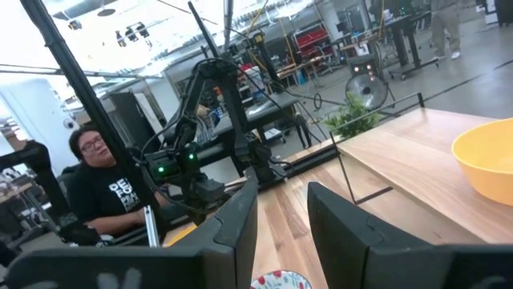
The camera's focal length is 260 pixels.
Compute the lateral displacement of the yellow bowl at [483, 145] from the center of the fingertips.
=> It comes to 24.2 cm to the right.
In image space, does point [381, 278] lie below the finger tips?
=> Yes.
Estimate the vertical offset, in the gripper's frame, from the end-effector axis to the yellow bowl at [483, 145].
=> Move the gripper 4.5 cm down.
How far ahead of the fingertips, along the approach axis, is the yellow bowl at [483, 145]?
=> Looks like 17.4 cm.
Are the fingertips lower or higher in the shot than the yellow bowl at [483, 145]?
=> The fingertips are lower in the shot.
